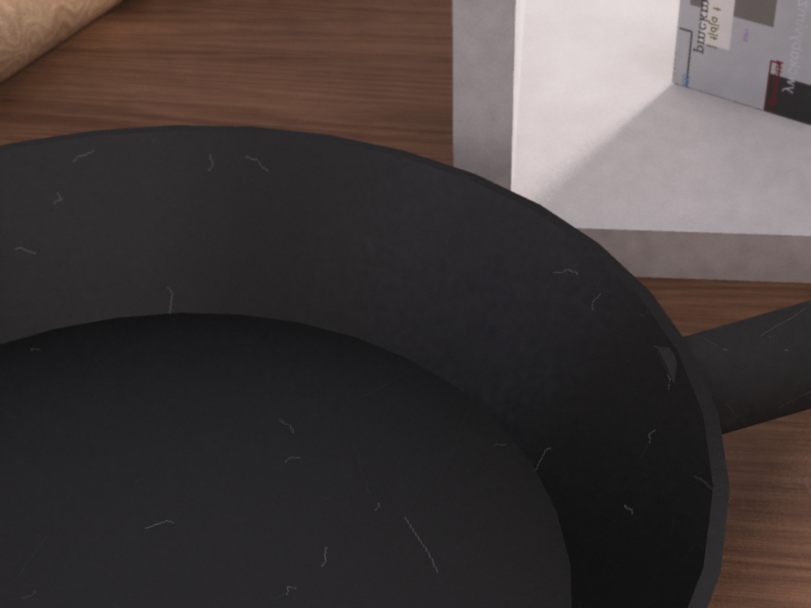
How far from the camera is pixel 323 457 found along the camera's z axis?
0.337 m

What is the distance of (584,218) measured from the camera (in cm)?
39.6

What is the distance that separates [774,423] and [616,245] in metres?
0.070

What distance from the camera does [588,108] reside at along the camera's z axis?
1.459 feet

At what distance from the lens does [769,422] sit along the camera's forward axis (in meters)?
0.350

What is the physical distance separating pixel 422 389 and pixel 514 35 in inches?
3.54

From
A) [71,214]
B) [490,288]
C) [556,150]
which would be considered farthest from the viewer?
[556,150]

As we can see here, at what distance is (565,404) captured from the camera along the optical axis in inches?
12.94

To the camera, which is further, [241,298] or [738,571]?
[241,298]

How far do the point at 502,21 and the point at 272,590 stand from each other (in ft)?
0.488

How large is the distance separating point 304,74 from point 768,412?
247 mm

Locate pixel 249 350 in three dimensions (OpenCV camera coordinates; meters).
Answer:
(-0.039, 0.012, 0.370)

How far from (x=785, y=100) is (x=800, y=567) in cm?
17.1

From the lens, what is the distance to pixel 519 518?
0.320 m

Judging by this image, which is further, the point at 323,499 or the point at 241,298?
the point at 241,298

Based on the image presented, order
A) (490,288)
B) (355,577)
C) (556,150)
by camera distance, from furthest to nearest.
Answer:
(556,150) → (490,288) → (355,577)

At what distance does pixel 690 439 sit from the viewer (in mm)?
285

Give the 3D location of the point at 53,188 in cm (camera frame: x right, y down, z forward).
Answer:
(-9.1, -3.0, 37.6)

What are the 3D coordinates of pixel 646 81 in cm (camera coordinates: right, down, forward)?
(7.6, -7.0, 45.8)

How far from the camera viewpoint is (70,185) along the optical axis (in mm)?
377

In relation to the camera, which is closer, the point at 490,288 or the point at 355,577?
the point at 355,577

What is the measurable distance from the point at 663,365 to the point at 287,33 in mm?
265

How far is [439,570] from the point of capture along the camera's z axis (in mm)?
308
